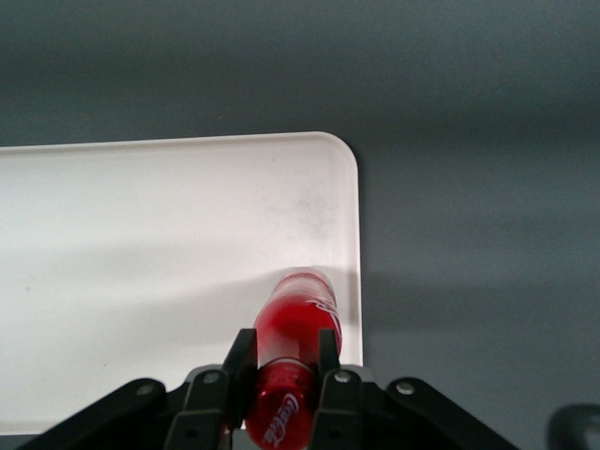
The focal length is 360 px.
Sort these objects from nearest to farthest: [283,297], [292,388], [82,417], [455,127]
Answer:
[82,417] < [292,388] < [283,297] < [455,127]

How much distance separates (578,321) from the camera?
32.6cm

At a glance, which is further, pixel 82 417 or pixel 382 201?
pixel 382 201

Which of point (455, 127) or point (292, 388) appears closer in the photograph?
point (292, 388)

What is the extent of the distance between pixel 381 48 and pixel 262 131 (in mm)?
124

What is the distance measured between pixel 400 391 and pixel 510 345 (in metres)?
0.288

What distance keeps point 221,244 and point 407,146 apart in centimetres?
18.5

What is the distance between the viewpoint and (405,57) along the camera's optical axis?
0.306 metres

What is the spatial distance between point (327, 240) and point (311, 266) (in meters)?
0.028

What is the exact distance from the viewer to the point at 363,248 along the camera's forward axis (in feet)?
1.062

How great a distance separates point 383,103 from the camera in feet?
1.017

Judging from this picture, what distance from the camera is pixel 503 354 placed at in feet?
1.086

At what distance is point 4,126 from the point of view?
31.8 centimetres

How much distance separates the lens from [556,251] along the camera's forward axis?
0.320m

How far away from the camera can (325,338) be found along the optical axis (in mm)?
138

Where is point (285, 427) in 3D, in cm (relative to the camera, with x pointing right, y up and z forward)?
(-0.7, -7.0, 12.5)

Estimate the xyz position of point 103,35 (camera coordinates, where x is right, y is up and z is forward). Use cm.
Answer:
(-17.3, 16.4, 30.9)

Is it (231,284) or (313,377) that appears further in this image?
(231,284)

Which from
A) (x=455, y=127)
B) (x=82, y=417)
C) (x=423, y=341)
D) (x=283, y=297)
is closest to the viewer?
(x=82, y=417)

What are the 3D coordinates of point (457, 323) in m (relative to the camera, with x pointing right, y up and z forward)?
(0.140, -0.090, 0.329)

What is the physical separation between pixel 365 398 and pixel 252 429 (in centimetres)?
5.1

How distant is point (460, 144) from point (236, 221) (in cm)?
20.7

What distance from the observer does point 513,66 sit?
0.305 metres
